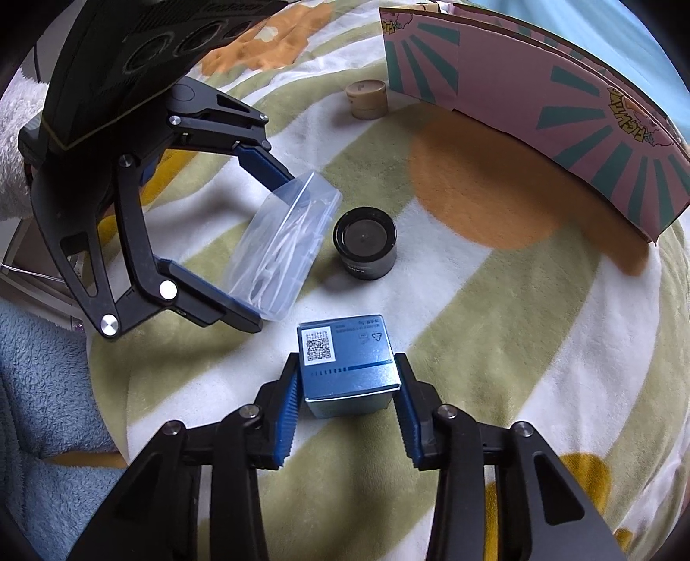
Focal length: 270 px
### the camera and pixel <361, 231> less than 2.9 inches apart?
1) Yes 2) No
2

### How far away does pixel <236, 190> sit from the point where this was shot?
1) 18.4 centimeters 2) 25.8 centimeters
1

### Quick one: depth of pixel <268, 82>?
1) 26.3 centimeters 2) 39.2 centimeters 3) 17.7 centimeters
1

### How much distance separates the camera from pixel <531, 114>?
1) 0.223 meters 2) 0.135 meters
2

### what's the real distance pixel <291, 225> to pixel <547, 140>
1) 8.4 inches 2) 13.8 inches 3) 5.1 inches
1

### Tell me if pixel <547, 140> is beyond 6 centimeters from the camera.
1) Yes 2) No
1

